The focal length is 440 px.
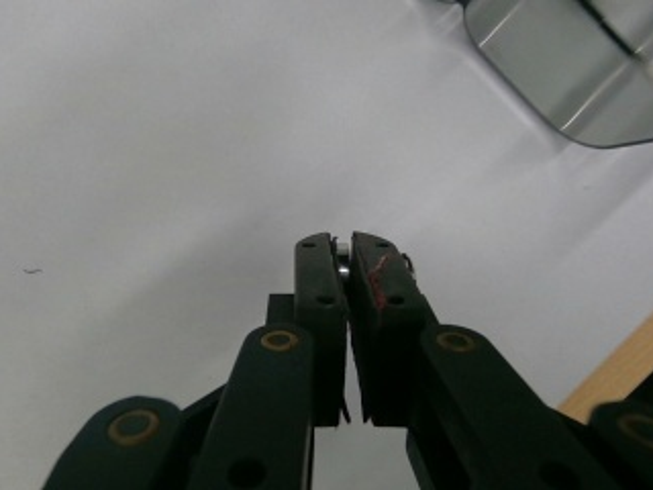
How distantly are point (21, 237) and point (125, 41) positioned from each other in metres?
0.069

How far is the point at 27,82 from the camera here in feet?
0.425

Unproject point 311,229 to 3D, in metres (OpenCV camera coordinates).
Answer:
(-0.005, -0.005, 0.141)

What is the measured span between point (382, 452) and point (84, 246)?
0.390ft

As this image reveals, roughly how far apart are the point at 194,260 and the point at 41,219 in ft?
0.163

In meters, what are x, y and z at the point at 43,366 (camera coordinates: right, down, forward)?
(-0.092, 0.039, 0.137)

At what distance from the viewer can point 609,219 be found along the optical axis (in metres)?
0.151

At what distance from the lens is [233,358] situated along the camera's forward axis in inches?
5.61

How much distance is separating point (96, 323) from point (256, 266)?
0.054 meters

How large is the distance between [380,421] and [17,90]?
0.140 meters

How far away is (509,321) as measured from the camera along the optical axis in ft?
0.493

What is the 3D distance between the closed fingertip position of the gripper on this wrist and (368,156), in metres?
0.046

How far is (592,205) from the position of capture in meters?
0.150

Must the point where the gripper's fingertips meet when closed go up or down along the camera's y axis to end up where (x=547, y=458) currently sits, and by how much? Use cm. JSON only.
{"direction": "down", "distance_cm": 1.6}

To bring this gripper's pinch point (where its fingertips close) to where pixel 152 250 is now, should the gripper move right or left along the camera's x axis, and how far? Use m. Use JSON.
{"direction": "left", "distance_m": 0.058}

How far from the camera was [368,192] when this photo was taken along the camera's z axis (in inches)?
5.60

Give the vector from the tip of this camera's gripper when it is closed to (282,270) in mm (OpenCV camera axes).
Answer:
(-16, 1, 28)

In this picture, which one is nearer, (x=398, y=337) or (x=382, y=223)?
(x=398, y=337)

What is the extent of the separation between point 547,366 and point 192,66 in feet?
0.496

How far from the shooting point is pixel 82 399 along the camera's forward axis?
139mm

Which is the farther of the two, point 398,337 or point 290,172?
point 290,172

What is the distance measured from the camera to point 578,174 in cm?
14.8

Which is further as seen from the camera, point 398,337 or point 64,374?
point 64,374

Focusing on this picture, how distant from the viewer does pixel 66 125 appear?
13.2cm

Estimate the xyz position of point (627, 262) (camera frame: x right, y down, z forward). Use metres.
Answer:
(0.099, 0.006, 0.152)
